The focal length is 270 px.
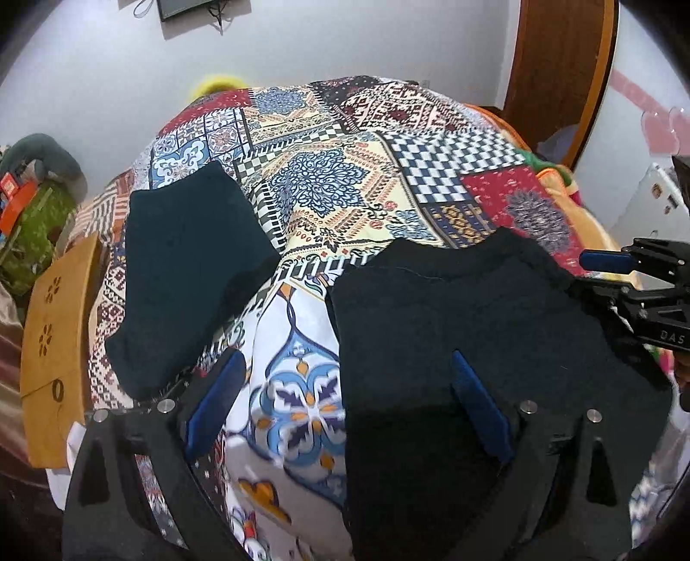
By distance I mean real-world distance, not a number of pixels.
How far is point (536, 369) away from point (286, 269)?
19.2cm

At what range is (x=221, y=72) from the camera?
34.04 inches

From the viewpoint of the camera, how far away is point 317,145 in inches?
13.07

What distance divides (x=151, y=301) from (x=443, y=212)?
362mm

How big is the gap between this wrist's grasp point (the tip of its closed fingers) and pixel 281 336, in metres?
0.062

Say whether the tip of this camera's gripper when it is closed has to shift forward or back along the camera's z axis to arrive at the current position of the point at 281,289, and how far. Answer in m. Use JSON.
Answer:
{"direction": "forward", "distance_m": 0.064}

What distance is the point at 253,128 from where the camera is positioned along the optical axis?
428 mm

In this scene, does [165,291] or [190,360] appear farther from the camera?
[165,291]

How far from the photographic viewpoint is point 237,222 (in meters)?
0.271

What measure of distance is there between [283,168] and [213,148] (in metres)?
0.230

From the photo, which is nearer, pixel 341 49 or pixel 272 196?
pixel 272 196

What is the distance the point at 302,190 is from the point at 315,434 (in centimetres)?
22.0

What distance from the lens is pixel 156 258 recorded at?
11.31 inches

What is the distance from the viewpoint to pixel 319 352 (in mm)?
166

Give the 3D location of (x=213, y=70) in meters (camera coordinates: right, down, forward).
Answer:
(-0.625, -0.975, 0.837)

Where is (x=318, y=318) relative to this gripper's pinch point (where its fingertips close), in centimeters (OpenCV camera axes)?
(-1.9, -0.7, 5.1)

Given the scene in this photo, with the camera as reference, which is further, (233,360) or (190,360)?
(190,360)

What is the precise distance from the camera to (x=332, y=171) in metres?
0.288

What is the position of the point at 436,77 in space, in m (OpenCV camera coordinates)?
(0.600, -1.348, 1.334)

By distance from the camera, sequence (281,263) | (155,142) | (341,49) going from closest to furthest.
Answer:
(281,263) < (155,142) < (341,49)

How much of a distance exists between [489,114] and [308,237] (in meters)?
0.472

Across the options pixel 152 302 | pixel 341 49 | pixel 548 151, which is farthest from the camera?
pixel 548 151

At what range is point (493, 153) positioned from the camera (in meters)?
0.352

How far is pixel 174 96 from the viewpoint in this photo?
833mm

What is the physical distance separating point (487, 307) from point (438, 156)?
0.877 ft

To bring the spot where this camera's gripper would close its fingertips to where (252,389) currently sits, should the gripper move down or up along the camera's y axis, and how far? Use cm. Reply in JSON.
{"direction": "down", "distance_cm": 3.7}

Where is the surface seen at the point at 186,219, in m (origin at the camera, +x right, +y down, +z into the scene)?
(-0.227, -0.083, 0.320)
